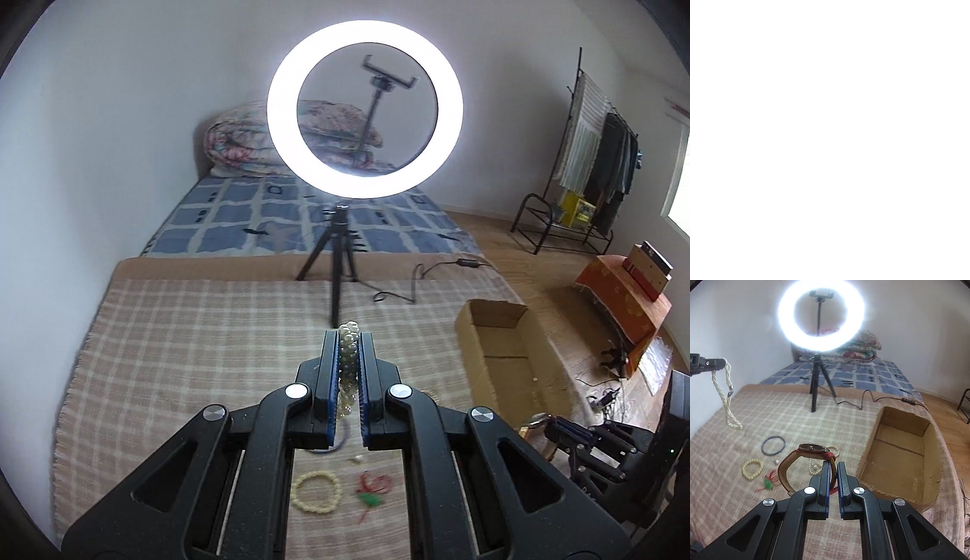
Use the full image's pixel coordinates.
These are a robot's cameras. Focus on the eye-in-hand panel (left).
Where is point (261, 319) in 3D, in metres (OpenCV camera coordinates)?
(-0.143, 0.082, 0.432)

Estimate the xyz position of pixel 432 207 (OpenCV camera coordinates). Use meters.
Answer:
(0.356, -0.265, 1.036)

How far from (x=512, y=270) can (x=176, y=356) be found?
160.1cm

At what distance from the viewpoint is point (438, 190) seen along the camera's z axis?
1775 mm

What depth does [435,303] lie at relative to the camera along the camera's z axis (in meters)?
0.528

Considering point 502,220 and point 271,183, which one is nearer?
point 271,183

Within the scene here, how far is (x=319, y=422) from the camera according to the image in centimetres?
7.1

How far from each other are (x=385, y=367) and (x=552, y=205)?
2.215m

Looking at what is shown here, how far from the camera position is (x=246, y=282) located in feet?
1.633

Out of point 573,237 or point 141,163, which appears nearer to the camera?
point 141,163

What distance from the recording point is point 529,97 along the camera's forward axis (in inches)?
52.21

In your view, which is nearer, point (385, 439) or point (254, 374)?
point (385, 439)

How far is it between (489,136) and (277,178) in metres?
1.526

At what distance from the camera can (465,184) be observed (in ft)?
5.777

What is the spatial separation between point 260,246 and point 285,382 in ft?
1.218

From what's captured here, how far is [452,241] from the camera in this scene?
0.800 meters

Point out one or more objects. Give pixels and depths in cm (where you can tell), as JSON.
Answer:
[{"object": "folded quilt", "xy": [241, 147], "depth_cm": 92.9}, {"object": "clothes rack", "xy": [599, 151]}, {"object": "beads", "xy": [349, 366], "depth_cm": 11.2}, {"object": "blue patchwork cover", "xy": [267, 220], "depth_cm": 72.6}]

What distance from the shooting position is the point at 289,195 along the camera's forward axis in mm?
904
